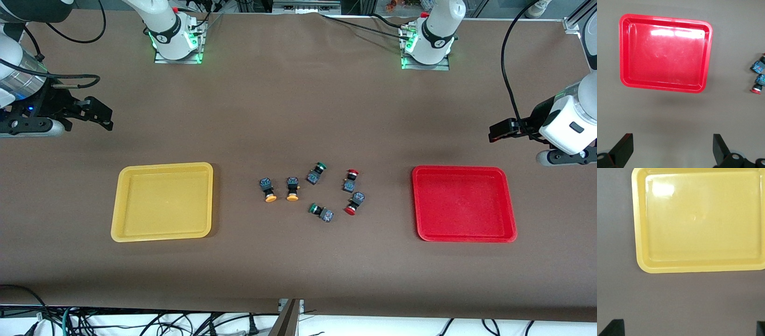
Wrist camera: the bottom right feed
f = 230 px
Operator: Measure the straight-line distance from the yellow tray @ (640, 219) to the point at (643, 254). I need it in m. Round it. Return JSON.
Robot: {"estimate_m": 0.08}
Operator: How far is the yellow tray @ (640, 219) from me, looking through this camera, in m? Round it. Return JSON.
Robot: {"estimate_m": 0.55}
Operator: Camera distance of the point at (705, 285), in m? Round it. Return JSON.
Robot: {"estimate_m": 0.58}
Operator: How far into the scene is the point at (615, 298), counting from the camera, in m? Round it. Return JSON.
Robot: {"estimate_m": 0.61}
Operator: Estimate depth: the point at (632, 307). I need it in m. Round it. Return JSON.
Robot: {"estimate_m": 0.61}
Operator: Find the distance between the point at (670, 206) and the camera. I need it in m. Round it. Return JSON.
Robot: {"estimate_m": 0.56}
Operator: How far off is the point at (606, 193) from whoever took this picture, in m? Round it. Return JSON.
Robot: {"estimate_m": 0.58}
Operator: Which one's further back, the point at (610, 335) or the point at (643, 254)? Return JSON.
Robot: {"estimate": "point at (643, 254)"}
